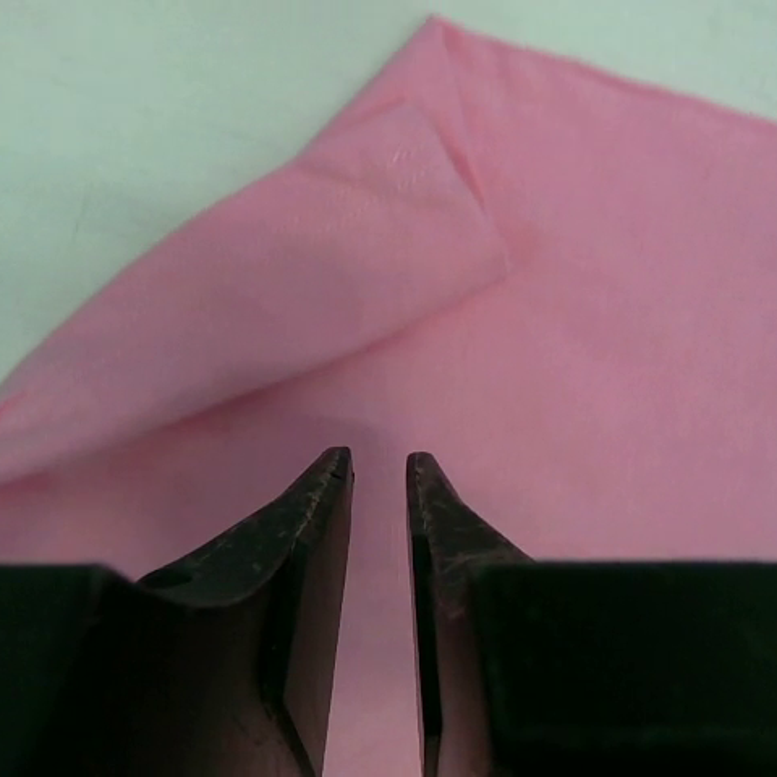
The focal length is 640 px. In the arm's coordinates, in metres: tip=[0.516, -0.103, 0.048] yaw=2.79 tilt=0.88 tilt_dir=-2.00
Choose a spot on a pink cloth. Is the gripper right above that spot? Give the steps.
Pink cloth: pixel (641, 303)
Spot straight below the gripper: (372, 452)
Error right in the image ≈ 0.077 m
Error up in the image ≈ 0.043 m
Image right, in the arm's axes = (cos(yaw), sin(yaw)) = (cos(2.79), sin(2.79)) = (-0.939, 0.344)
Image up, in the arm's axes = (-sin(yaw), cos(yaw)) = (-0.344, -0.939)
Move = error right × image right + error up × image up = 0.077 × (-0.939, 0.344) + 0.043 × (-0.344, -0.939) = (-0.087, -0.014) m
Goal = tip + move = (0.516, -0.103) + (-0.087, -0.014) = (0.429, -0.117) m
Distance to move = √((-0.087)² + (-0.014)²) = 0.088 m
Lined up (within 0.02 m)? 0.088 ≥ 0.02, so no
